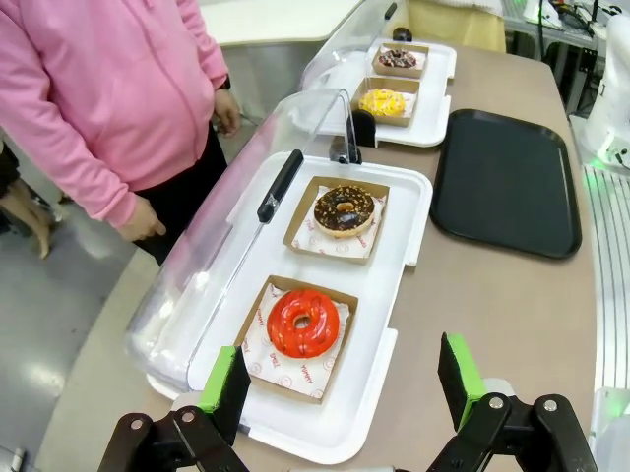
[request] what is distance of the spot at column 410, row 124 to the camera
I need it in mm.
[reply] 678 mm
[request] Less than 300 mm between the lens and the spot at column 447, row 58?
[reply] no
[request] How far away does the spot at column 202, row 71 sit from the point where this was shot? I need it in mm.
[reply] 759 mm
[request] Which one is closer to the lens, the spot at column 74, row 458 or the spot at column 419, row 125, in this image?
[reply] the spot at column 419, row 125
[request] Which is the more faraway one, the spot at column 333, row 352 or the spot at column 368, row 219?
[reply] the spot at column 368, row 219
